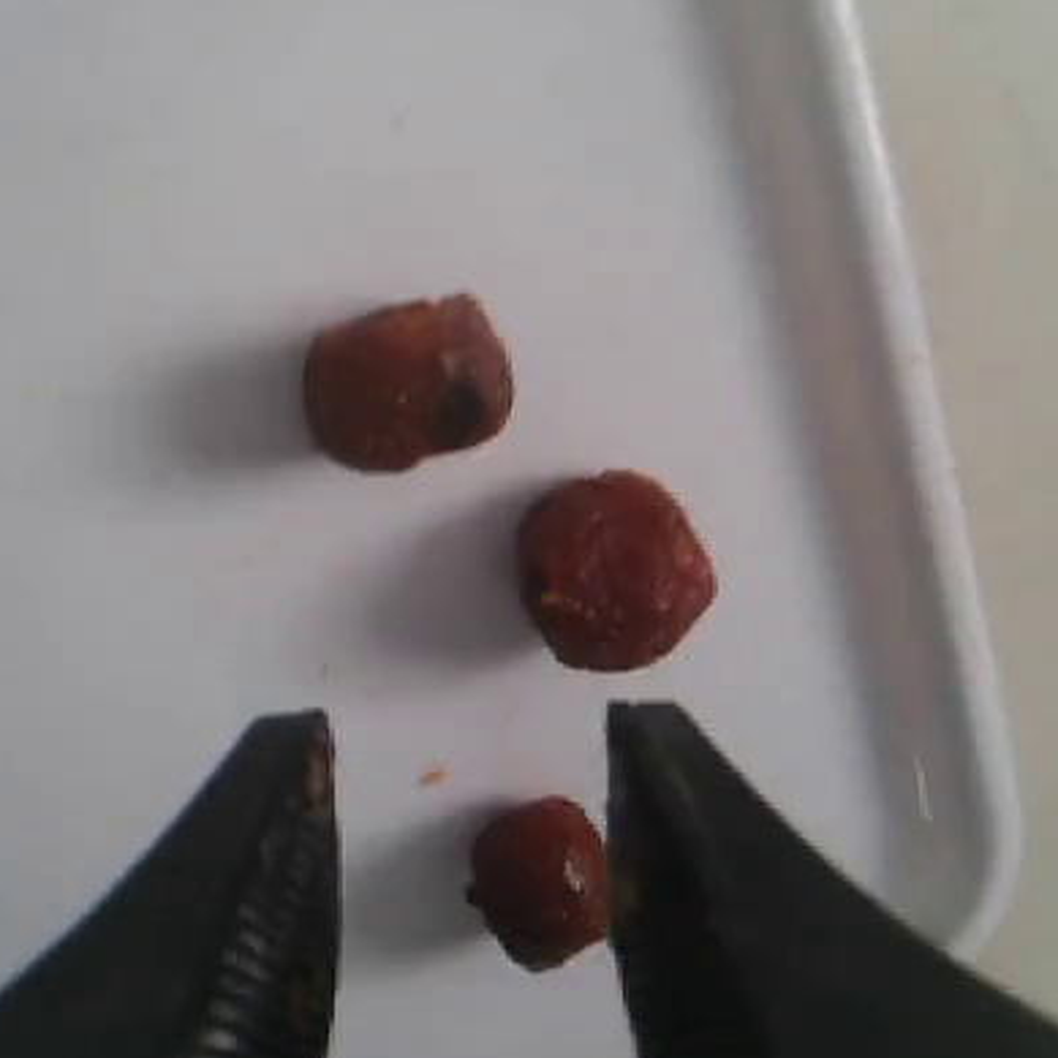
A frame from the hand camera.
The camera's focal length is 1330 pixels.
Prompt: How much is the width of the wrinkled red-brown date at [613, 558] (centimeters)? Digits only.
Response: 2.5

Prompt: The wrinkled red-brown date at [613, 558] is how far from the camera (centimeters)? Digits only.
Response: 18.0

